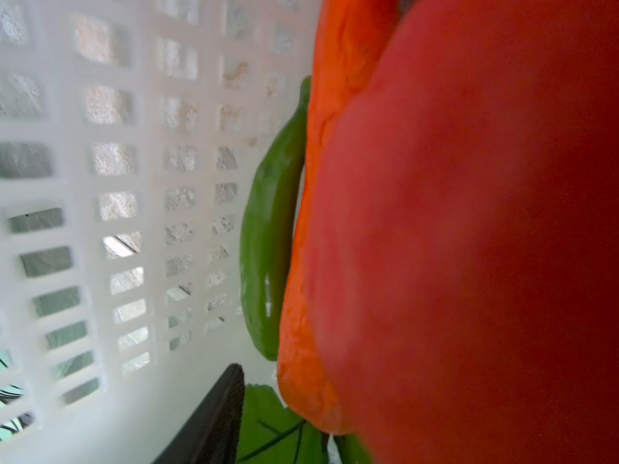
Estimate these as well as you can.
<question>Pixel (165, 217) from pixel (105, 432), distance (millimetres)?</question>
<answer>66 mm.</answer>
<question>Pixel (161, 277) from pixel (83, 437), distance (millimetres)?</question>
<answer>48 mm.</answer>
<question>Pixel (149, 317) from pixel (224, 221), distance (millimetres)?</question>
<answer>35 mm.</answer>
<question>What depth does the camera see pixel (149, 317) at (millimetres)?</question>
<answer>79 mm.</answer>
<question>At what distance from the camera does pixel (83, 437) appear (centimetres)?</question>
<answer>7.5 cm.</answer>
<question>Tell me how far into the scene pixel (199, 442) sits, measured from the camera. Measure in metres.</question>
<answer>0.062 m.</answer>
